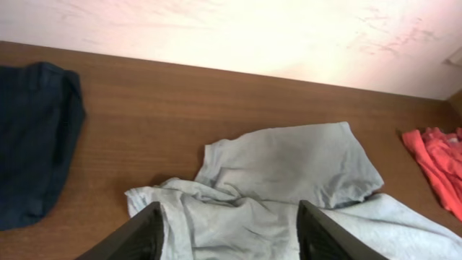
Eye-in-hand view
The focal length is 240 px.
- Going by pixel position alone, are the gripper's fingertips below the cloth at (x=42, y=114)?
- yes
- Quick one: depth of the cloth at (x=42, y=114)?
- 31.1 cm
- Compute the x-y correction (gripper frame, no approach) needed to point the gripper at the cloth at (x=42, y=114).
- left 25.4 cm, down 4.6 cm
